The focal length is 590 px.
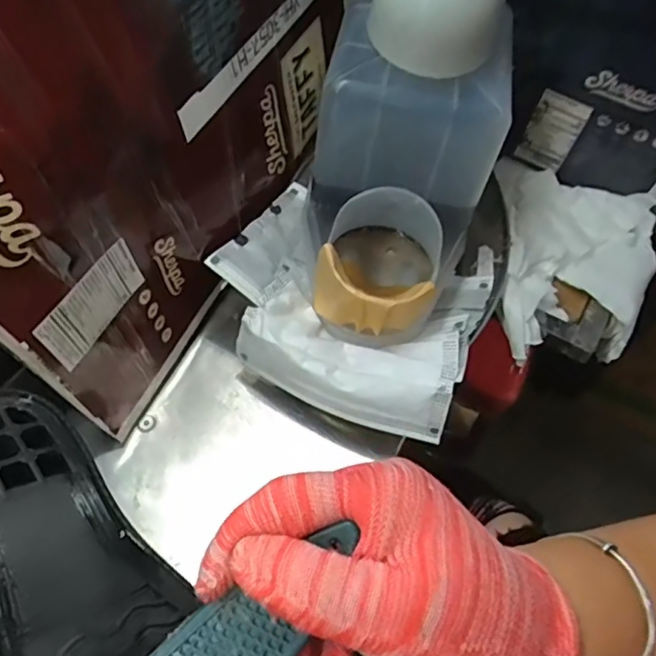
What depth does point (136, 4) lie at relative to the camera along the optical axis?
1.069 ft

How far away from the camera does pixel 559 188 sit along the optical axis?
567mm

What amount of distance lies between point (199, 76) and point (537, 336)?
1.095ft

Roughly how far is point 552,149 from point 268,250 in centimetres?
29.3

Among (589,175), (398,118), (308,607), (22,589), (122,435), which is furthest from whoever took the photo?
(589,175)

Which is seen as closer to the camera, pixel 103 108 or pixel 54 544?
pixel 54 544

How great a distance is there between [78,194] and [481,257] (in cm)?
33.7

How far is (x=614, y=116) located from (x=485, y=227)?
0.143 m

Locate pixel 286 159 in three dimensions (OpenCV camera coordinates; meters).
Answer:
(-0.038, -0.156, 0.543)

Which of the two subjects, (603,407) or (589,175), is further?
(603,407)

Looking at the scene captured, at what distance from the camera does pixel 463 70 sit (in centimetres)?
40.0

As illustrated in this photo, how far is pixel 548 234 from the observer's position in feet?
1.775

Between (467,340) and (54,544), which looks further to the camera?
(467,340)

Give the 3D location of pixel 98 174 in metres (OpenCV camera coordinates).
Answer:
(-0.131, -0.088, 0.337)

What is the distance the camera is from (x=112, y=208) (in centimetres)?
36.1

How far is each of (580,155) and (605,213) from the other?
60 millimetres

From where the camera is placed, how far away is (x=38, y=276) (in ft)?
1.086

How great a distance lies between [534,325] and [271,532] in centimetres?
36.5

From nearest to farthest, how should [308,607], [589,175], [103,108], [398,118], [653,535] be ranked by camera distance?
[308,607] < [653,535] < [103,108] < [398,118] < [589,175]

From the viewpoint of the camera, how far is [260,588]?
0.614 feet

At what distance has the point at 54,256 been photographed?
33.5 cm

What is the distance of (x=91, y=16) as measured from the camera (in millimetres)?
305

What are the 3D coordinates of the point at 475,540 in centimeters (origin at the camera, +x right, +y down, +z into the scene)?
(5.0, 7.2, 19.9)
